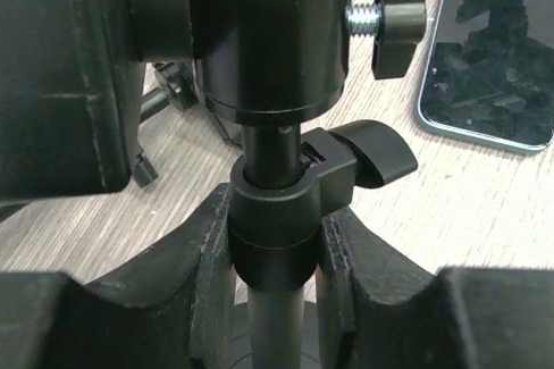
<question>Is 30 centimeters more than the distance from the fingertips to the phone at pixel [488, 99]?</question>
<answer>yep</answer>
